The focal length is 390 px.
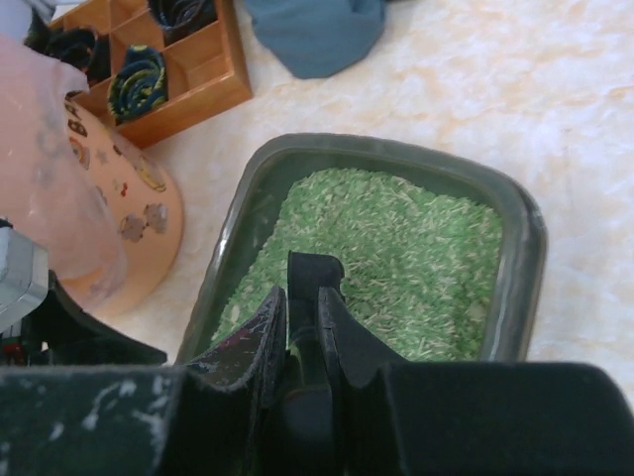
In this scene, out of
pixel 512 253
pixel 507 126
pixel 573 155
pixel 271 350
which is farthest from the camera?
pixel 507 126

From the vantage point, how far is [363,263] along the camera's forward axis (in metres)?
0.363

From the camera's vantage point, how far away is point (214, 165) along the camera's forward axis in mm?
479

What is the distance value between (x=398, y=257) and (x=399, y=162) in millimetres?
107

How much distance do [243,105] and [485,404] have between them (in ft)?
1.656

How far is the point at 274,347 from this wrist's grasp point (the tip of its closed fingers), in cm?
6.1

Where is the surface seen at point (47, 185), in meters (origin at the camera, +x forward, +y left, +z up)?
(0.270, 0.190, 0.039)

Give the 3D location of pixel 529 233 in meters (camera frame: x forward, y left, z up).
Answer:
(0.252, -0.139, 0.005)

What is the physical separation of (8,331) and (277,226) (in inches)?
9.60

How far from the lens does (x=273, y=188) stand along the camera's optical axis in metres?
0.387

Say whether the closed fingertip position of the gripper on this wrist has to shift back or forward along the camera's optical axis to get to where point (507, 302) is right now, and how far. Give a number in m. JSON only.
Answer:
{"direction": "forward", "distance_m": 0.088}

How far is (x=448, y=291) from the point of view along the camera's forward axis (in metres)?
0.338

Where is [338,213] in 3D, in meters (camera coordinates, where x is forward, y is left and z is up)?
(0.394, -0.022, 0.028)

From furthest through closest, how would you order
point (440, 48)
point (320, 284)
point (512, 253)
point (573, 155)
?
point (440, 48), point (573, 155), point (512, 253), point (320, 284)

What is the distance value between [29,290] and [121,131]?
35.4 cm

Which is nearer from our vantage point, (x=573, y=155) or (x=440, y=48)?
(x=573, y=155)

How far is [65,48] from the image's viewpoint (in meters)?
0.531

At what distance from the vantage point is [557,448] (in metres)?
0.030

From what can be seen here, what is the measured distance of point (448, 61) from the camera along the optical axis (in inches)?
16.25

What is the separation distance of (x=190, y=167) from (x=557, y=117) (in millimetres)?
407

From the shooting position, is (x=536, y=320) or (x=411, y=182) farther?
(x=411, y=182)

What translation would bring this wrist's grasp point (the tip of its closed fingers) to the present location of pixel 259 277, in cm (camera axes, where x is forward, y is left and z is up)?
(23.5, 5.3, -1.5)

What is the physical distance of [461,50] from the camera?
0.412 m

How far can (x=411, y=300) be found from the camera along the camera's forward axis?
1.105 feet

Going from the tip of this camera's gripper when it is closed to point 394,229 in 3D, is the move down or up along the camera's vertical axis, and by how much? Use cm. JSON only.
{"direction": "up", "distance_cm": 3.1}

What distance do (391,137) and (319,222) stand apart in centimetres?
11.9

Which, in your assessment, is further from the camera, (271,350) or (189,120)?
(189,120)
